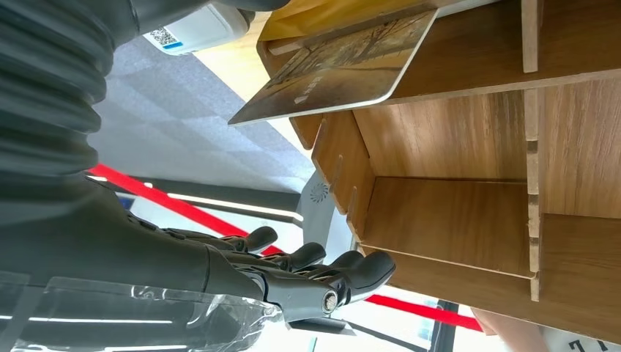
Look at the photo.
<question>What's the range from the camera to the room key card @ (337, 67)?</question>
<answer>0.090 metres.</answer>
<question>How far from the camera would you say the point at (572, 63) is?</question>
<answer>0.088 metres.</answer>
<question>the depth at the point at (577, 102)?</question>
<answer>0.131 metres.</answer>
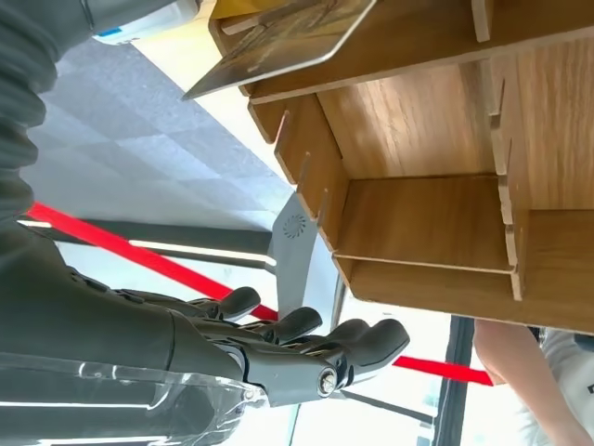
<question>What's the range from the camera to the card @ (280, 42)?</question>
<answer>0.115 metres.</answer>
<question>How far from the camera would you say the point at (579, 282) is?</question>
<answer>0.178 metres.</answer>
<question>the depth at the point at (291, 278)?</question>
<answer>1.320 metres.</answer>
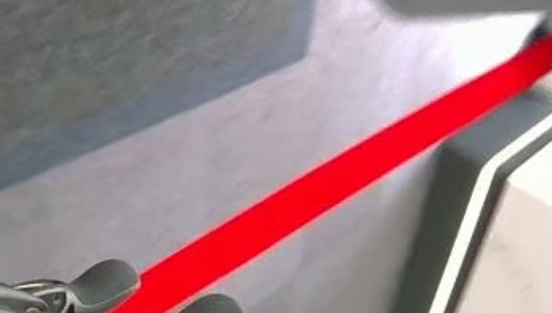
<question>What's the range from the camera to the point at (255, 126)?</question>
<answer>2.078 metres.</answer>
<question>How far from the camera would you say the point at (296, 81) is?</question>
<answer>2.116 metres.</answer>
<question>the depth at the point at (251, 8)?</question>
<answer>1.795 metres.</answer>
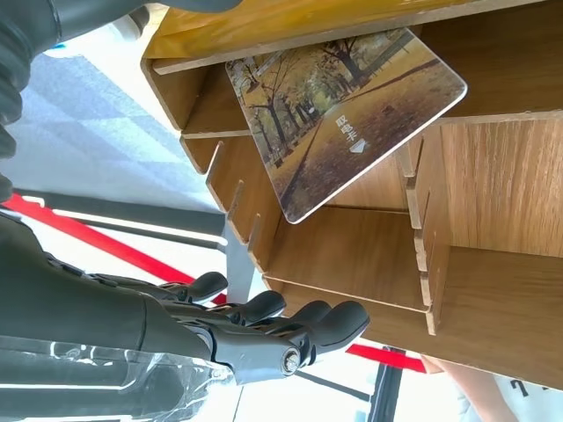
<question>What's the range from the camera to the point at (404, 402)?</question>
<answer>3.071 metres.</answer>
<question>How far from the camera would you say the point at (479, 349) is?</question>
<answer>0.180 metres.</answer>
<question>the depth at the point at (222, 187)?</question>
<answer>0.192 metres.</answer>
